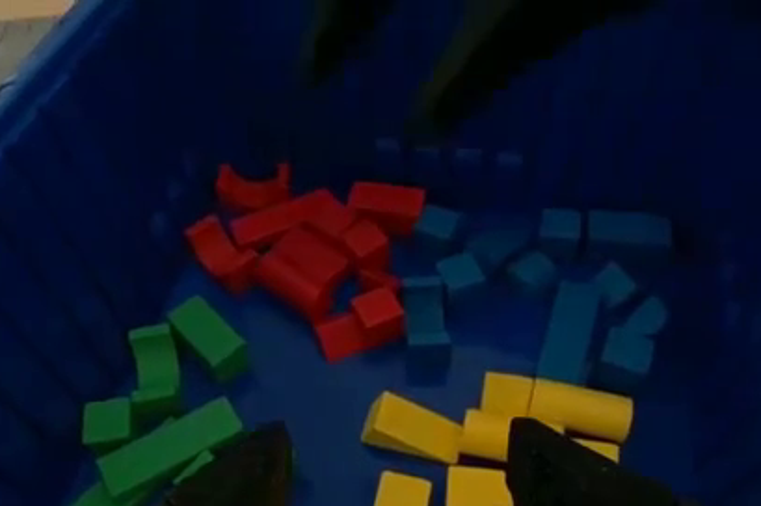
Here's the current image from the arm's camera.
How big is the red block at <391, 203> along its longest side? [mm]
58 millimetres
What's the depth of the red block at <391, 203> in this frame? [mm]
475 millimetres
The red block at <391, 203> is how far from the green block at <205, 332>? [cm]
17.6 centimetres
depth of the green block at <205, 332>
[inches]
16.9 inches
